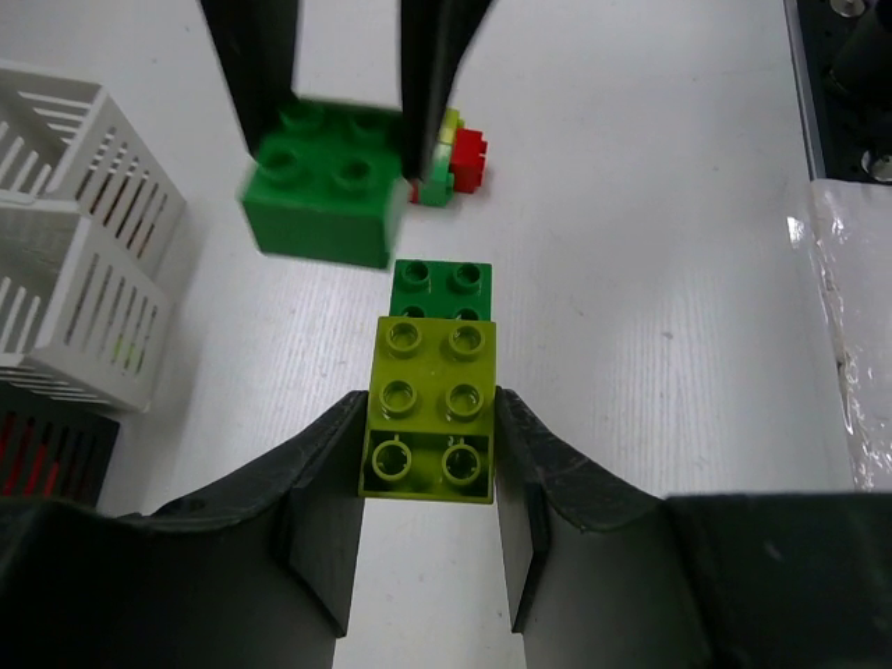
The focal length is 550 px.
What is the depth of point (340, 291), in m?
0.371
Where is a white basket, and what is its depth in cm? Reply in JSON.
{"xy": [85, 319], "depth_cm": 27.4}
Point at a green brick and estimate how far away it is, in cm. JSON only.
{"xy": [432, 390], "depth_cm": 13.4}
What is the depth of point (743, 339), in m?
0.369
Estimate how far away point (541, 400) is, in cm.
35.0
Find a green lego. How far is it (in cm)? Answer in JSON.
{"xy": [432, 289], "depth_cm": 15.0}
